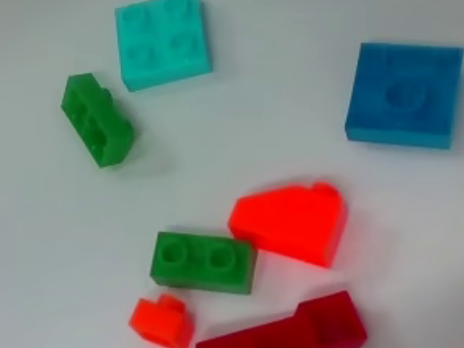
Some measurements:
If you trim the photo inward from its right edge, which gets cut off first, the small green block at (201, 262) or the blue block at (406, 81)? the blue block
Tearing strips off a print of this image starting at its bottom, which of the blue block at (406, 81) or the small green block at (201, 262) is torn away first? the small green block
Is it false that the blue block at (406, 81) sits right of the photo's centre? no
If you read the image row by row starting at the bottom edge, which of the blue block at (406, 81) or the small green block at (201, 262) comes up first? the small green block
